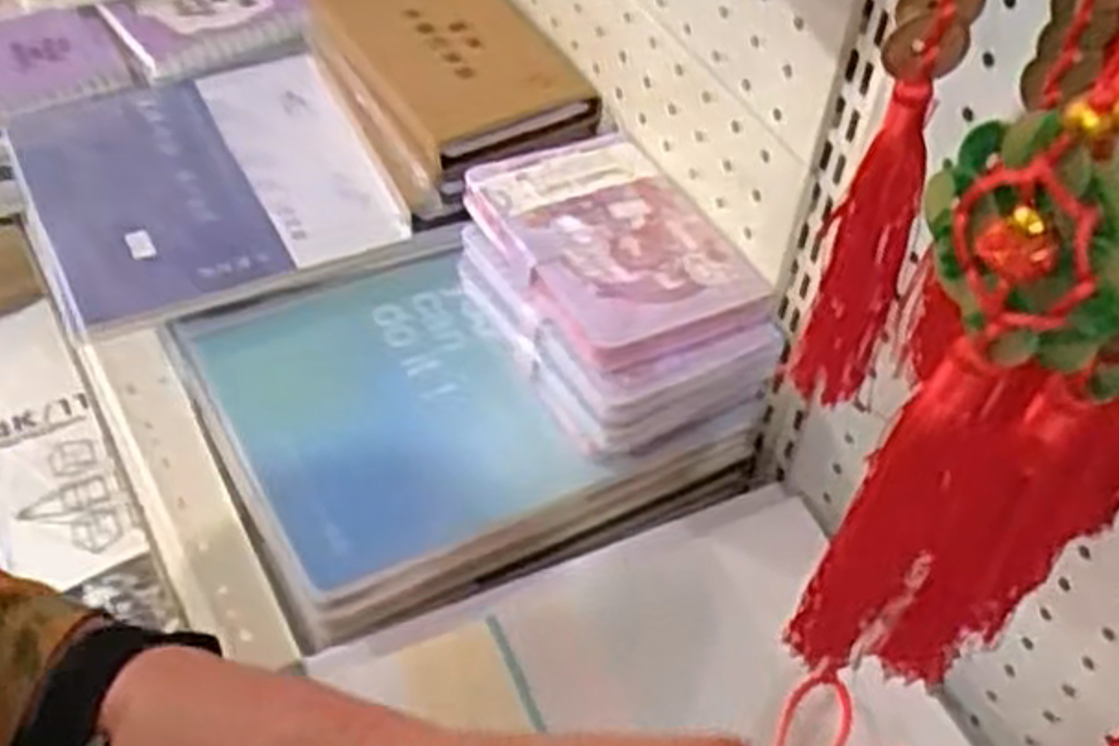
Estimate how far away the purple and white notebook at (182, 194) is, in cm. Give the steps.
Edges: (28, 233), (368, 147)
Real span: about 20.1 cm
Apparent span = sqrt((368 - 28)^2 + (233 - 147)^2) = 351 px
Focal length: about 1300 px
Depth = focal length * real span / apparent span = 1300 * 20.1 / 351 = 74.4 cm
